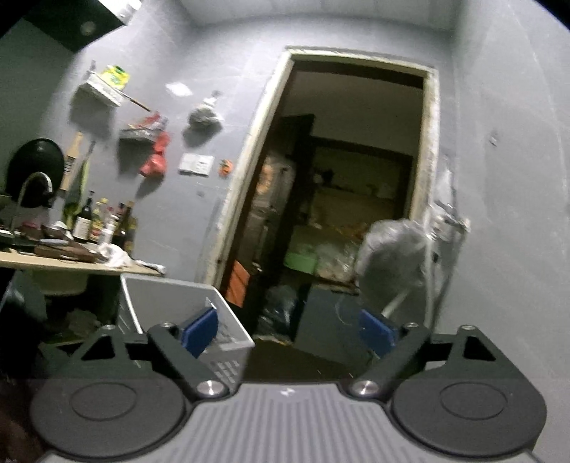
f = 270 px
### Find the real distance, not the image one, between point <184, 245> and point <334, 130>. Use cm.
171.5 centimetres

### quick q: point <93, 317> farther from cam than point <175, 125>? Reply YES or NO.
NO

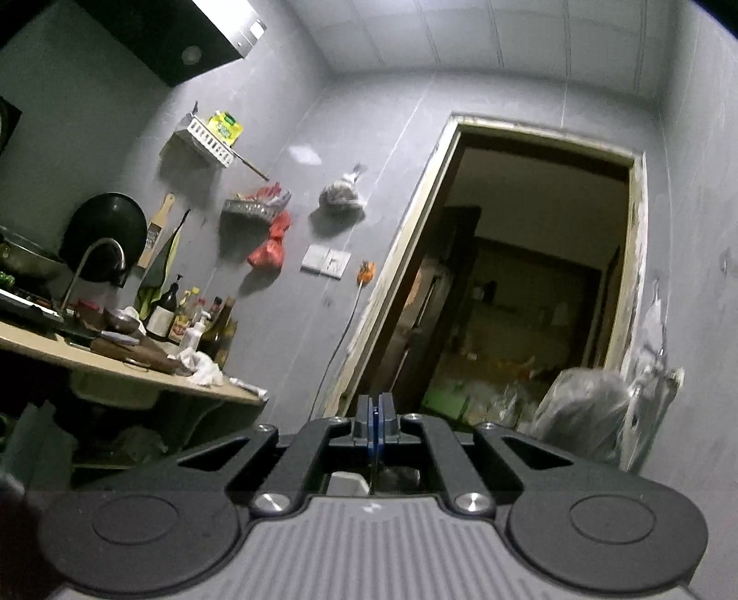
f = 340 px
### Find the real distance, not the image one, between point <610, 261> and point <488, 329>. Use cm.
93.4 centimetres

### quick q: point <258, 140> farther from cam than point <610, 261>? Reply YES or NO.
NO

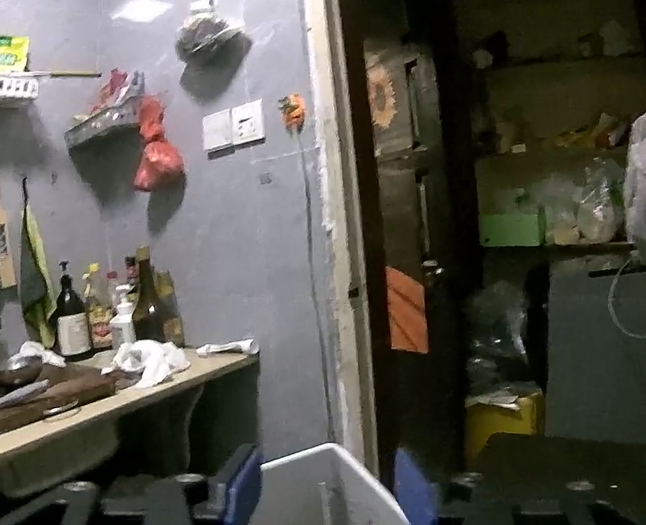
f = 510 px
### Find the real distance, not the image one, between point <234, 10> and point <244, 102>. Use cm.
24.5 centimetres

